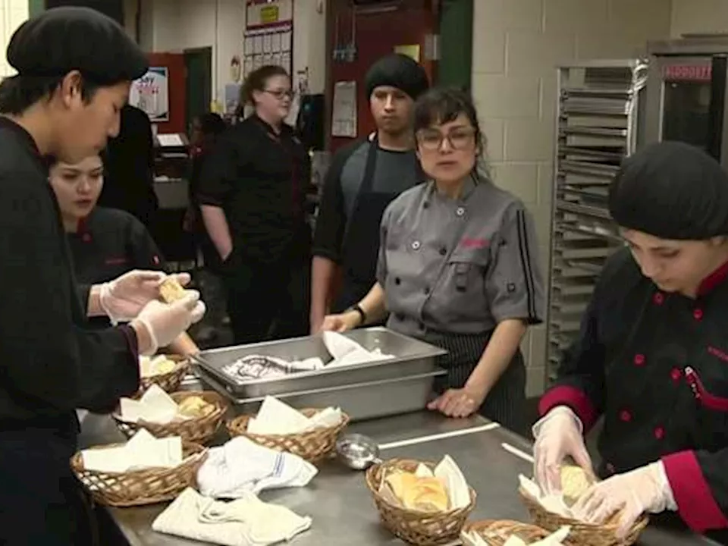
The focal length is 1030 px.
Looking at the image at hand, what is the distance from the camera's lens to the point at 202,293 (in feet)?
19.3

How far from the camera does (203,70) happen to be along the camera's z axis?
8340 mm

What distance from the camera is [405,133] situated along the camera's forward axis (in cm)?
329

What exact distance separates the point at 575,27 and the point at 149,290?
271cm

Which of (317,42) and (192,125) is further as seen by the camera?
(192,125)

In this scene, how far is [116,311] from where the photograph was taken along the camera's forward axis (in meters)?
2.28

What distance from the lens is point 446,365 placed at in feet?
8.04

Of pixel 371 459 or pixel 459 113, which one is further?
pixel 459 113

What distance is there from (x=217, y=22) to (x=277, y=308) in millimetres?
4157

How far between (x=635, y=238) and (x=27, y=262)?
97 cm

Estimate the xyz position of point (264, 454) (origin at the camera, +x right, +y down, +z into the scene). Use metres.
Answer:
(-0.18, 0.32, 1.82)

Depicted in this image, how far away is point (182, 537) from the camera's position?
1.61 m

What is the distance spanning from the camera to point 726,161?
3358 mm

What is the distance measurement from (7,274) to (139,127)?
11.9 feet

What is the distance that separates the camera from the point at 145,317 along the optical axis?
1901 millimetres

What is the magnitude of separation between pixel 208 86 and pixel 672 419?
23.0 feet

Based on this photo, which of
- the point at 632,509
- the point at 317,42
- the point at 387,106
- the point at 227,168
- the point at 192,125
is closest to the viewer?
the point at 632,509

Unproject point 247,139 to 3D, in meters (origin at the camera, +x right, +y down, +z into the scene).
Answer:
(-0.47, -0.53, 4.12)

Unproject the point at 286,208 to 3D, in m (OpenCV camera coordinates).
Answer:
(-0.32, -0.26, 4.21)

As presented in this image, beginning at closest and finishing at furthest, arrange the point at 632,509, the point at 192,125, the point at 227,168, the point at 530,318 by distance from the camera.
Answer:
the point at 632,509
the point at 530,318
the point at 227,168
the point at 192,125

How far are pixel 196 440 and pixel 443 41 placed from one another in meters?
2.67

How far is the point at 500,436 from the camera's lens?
210cm

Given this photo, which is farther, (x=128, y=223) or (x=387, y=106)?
(x=387, y=106)
